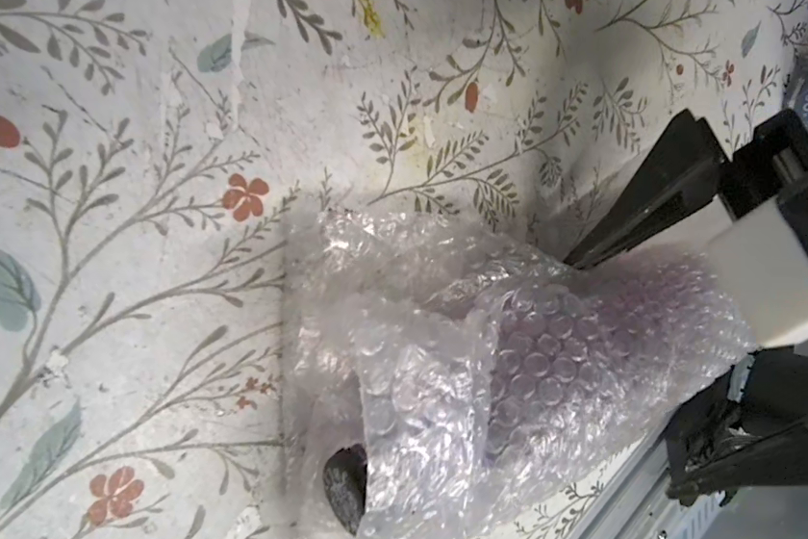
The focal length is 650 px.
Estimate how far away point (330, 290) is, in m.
0.214
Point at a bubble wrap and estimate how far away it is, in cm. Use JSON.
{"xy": [473, 358], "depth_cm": 20.6}
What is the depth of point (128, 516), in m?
0.185
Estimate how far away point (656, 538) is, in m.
0.438
